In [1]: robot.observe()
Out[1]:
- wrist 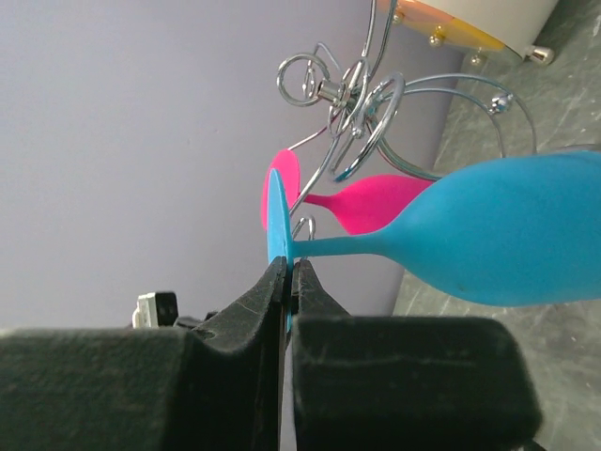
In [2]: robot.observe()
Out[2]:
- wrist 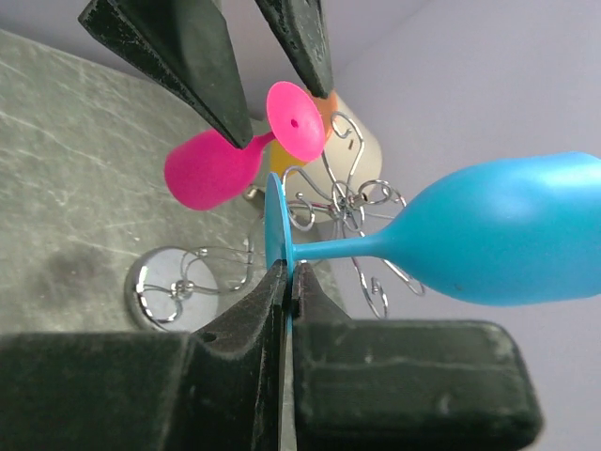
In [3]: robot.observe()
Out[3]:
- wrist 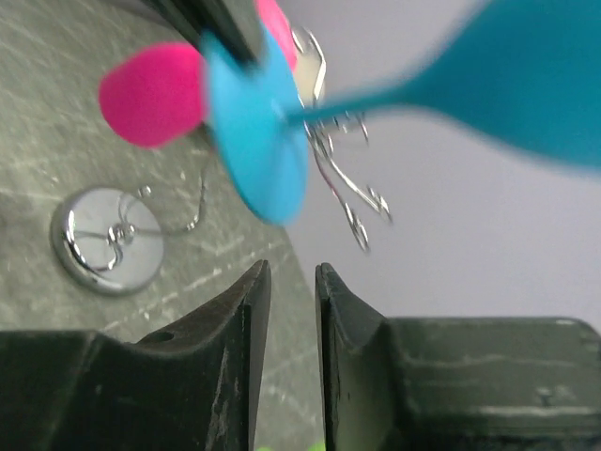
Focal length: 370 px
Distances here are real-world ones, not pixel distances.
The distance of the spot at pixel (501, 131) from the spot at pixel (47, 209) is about 48 centimetres.
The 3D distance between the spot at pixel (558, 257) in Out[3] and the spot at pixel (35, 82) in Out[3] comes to 86 centimetres.
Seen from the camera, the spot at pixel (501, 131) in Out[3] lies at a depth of 10 centimetres.
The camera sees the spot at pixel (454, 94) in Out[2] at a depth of 74 centimetres.
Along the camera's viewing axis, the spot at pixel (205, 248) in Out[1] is 66 centimetres out.
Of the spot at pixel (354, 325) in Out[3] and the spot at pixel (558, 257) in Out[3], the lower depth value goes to the spot at pixel (354, 325) in Out[3].
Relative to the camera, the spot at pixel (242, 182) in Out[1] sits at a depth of 67 centimetres.
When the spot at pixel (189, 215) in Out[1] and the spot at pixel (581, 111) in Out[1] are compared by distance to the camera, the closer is the spot at pixel (581, 111) in Out[1].
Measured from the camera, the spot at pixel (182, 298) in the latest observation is 55 centimetres away.
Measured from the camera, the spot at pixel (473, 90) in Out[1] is 66 centimetres away.
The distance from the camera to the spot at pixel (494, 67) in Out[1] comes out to 62 centimetres.
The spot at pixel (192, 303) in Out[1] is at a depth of 66 centimetres.
